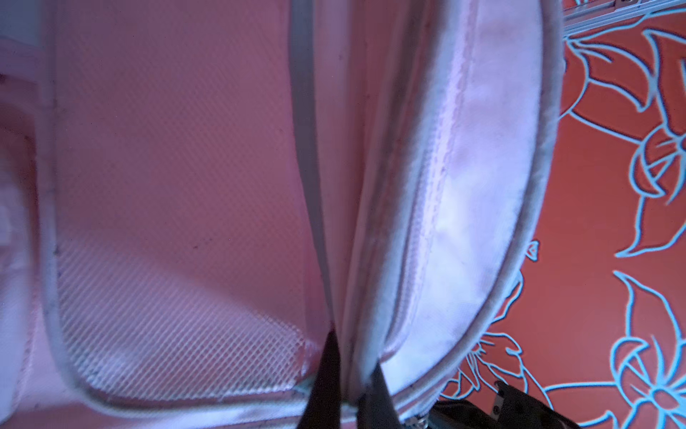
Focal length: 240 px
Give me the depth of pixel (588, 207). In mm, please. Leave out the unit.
471
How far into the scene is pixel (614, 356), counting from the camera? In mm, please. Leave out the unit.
447
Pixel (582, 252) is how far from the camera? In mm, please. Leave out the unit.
476
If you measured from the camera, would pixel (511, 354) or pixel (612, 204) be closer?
pixel (612, 204)
